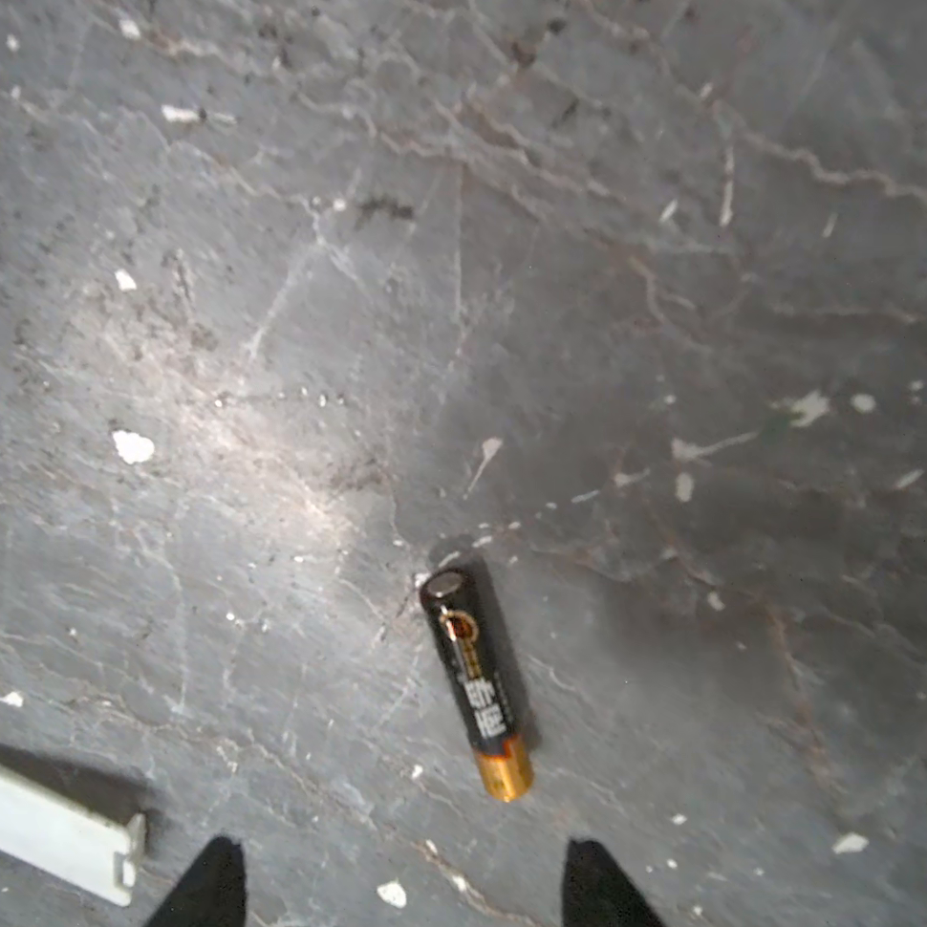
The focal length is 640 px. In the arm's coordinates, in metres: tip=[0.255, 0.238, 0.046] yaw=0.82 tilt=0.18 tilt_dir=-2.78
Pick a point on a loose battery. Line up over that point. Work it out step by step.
Loose battery: at (478, 683)
Where the gripper would land: (430, 695)
Offset right in the picture ≈ 0.010 m
Offset up in the picture ≈ 0.012 m
Picture right, in the arm's axes = (cos(yaw), sin(yaw)) = (cos(0.82), sin(0.82)) = (0.682, 0.731)
Picture up, in the arm's axes = (-sin(yaw), cos(yaw)) = (-0.731, 0.682)
Move = offset right * picture right + offset up * picture up = 0.010 * (0.682, 0.731) + 0.012 * (-0.731, 0.682) = (-0.002, 0.015) m
Target = tip + move = (0.255, 0.238) + (-0.002, 0.015) = (0.253, 0.253) m
Distance to move = sqrt((-0.002)^2 + 0.015^2) = 0.015 m
Lined up to begin with (within 0.02 m)? 0.015 < 0.02, so yes
